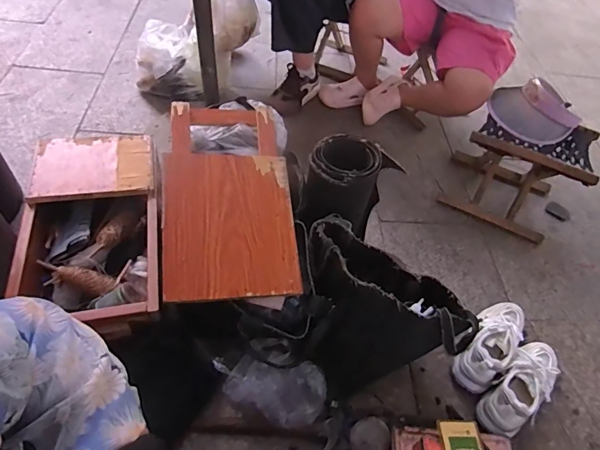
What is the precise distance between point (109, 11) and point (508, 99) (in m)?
1.397

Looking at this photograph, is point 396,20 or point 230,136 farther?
point 396,20

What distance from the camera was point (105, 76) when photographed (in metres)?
1.271

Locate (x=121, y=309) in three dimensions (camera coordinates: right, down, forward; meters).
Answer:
(-0.296, 0.140, 0.680)

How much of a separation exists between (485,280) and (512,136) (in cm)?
35.2

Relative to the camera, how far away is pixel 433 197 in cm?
113.6

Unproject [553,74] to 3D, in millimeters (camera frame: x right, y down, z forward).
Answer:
(988, -586, 1568)

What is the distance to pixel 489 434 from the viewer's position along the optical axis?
720mm

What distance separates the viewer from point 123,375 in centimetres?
30.1

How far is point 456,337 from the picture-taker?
747mm

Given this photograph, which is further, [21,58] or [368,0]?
[21,58]

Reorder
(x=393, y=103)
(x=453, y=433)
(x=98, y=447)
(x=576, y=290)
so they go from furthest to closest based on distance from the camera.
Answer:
1. (x=393, y=103)
2. (x=576, y=290)
3. (x=453, y=433)
4. (x=98, y=447)

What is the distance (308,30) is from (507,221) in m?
0.747

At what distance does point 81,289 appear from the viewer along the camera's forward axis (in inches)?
30.35

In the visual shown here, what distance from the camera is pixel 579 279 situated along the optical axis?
99.5 cm

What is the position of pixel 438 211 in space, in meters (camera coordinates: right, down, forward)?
(0.379, -0.037, 1.104)

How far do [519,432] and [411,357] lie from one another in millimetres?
254

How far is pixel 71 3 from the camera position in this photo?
1.499 metres

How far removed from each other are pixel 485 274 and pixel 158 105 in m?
1.024

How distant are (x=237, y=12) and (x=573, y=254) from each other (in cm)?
109.1

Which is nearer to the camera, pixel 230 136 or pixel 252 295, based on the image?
pixel 252 295

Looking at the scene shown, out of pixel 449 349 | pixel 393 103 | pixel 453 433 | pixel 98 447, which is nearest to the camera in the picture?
pixel 98 447

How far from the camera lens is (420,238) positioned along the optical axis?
1.036 m
